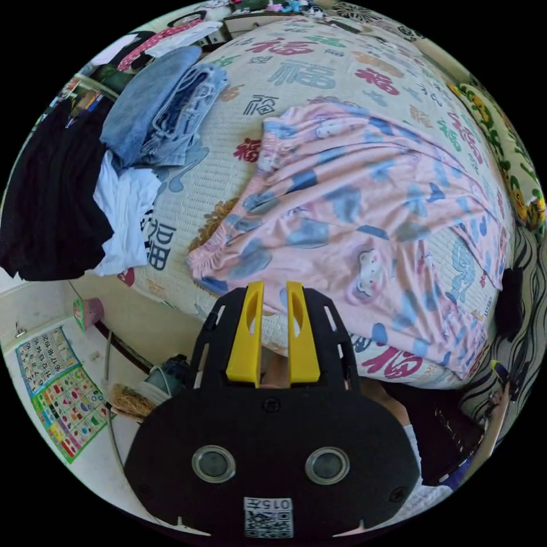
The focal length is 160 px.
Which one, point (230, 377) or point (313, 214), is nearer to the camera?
point (230, 377)

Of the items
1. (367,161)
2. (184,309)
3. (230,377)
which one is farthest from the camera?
(184,309)

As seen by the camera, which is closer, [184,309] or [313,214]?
[313,214]

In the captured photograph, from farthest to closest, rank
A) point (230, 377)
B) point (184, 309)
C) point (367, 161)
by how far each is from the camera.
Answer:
point (184, 309) → point (367, 161) → point (230, 377)

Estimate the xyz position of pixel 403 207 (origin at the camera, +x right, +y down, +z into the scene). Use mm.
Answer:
(243, -135, 228)

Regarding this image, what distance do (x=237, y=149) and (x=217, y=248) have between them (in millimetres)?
196

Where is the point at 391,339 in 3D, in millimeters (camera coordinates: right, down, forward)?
(249, 129, 274)

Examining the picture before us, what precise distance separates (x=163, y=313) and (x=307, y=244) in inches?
45.75

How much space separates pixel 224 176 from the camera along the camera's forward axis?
0.252 m

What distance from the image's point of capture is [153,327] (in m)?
1.002

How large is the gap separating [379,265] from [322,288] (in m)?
0.113

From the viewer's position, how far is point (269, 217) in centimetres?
24.7

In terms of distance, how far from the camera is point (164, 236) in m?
0.272

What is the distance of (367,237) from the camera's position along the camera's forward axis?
24.5 cm

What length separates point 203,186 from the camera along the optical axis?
0.840 feet

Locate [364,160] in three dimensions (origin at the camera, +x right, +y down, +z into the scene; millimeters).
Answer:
(167, -220, 222)

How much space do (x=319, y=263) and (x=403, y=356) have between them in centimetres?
32.4

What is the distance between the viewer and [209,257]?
0.270m

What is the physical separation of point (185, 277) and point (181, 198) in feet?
0.520

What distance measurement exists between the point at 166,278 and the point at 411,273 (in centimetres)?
49.0

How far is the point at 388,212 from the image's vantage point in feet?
0.761

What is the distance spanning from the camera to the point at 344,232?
9.74 inches

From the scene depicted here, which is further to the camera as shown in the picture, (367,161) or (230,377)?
(367,161)
